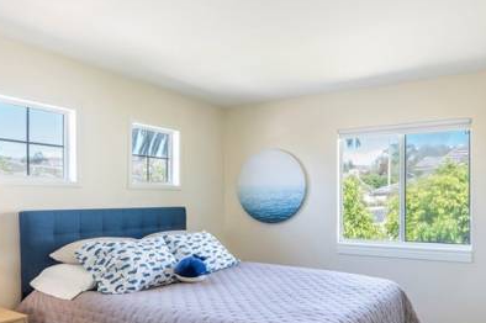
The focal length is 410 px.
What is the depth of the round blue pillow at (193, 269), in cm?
291.0
